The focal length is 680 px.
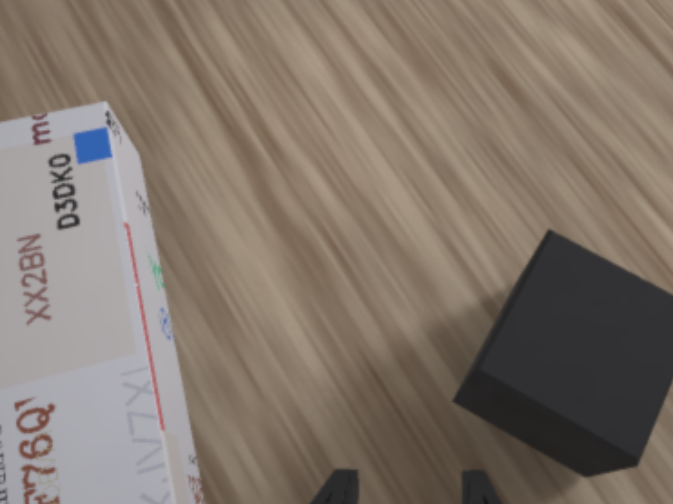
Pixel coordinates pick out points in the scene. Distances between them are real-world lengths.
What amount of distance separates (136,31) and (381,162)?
0.108 metres

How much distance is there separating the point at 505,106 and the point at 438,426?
124 mm

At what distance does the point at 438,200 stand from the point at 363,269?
37 millimetres

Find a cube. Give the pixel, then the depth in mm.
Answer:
(579, 359), 170 mm

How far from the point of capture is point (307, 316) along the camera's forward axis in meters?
0.227

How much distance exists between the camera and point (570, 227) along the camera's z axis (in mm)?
235

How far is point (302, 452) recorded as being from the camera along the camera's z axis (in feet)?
0.691

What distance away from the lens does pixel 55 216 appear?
206mm

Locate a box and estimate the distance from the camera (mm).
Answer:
[19,419], 185 mm

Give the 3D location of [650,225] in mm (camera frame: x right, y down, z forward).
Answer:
(114, -10, 233)

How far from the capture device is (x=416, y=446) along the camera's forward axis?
209 millimetres

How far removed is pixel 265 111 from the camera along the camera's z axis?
0.257 m

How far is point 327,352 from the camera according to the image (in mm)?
222

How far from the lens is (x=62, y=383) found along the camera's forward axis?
0.188 m

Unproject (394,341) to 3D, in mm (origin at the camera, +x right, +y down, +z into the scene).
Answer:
(19, 30, 222)
